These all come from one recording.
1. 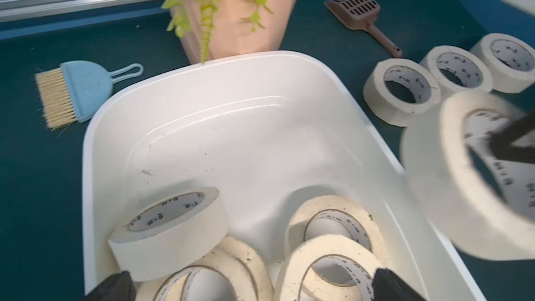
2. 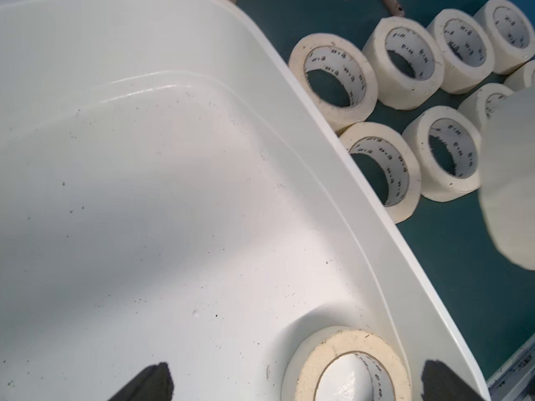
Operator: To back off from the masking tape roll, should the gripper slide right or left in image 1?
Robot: Right.
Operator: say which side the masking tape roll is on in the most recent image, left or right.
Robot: Right.
